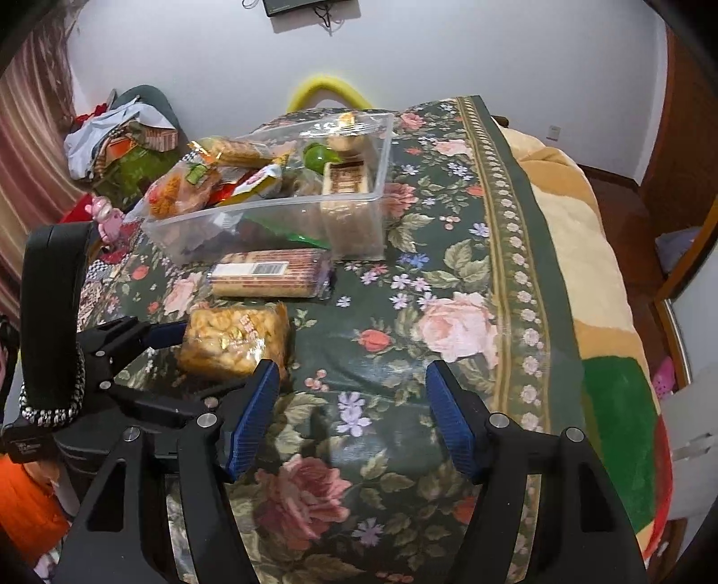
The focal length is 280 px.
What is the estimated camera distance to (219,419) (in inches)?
2.87

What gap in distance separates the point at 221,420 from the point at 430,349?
5.08 inches

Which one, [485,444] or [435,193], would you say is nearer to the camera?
[485,444]

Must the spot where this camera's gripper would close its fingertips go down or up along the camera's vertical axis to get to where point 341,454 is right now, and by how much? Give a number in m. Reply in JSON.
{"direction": "down", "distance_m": 0.051}

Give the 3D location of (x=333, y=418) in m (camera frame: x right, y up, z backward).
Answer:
(-0.010, -0.071, -0.153)

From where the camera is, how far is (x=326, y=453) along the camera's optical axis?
14.0 cm

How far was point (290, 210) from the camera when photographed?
191mm

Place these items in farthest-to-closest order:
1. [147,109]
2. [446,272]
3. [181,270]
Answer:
[147,109] > [181,270] > [446,272]

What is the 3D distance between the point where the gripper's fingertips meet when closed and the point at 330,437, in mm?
49

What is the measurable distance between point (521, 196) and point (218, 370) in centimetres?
30.4

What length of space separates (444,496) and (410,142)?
1.317ft

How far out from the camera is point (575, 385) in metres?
0.12

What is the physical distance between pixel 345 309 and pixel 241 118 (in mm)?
1529

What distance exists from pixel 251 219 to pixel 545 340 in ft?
0.75

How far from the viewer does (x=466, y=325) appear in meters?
0.17

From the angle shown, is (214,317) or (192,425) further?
(214,317)

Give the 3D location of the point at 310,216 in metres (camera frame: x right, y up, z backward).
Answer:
(-0.029, 0.059, -0.193)

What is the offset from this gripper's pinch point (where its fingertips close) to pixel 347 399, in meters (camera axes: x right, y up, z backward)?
(-0.003, -0.024, -0.030)

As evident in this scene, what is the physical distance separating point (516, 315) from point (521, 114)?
1.51m

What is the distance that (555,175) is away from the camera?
244 mm

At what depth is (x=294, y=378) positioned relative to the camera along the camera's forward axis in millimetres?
173

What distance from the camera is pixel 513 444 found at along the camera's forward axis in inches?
2.37

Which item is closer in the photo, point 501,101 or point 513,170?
point 513,170

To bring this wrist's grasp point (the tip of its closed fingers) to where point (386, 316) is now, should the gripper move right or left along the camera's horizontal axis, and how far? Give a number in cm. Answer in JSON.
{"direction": "right", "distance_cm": 2.3}

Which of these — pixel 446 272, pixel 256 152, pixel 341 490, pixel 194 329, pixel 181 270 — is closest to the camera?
pixel 341 490

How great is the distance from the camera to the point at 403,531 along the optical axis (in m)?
0.10

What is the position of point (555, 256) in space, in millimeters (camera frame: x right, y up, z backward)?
(171, 35, -184)
